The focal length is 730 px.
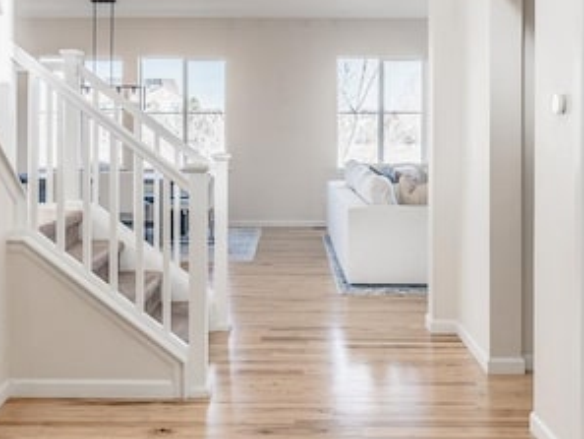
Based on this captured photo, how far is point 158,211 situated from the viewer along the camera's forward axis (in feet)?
11.5

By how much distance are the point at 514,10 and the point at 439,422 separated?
1.96 meters

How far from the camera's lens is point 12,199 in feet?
10.4

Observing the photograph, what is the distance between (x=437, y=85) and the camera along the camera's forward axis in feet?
13.7

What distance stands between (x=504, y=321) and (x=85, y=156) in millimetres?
2214

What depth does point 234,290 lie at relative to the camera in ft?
18.0

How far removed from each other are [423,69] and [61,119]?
21.6 ft

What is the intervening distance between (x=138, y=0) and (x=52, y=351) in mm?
5310

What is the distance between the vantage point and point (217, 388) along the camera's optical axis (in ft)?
11.1

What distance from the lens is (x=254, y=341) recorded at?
416cm

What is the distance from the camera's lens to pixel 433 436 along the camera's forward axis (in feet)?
9.55

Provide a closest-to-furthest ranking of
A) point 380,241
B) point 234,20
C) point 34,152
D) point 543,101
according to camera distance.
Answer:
point 543,101, point 34,152, point 380,241, point 234,20

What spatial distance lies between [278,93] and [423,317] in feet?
16.1

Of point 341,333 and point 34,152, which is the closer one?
point 34,152

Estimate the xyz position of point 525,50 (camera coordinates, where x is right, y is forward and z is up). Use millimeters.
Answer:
(1172, 3607, 852)

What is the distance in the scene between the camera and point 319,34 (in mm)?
8874

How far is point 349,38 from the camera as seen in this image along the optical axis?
8881 mm

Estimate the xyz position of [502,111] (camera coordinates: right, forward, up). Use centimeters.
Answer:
(104, 360, 54)

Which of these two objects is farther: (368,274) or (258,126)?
(258,126)

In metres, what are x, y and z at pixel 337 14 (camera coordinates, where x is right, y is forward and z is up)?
(0.54, 8.56, 2.47)

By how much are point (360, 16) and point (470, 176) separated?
522 centimetres

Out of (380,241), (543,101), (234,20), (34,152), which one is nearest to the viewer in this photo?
(543,101)
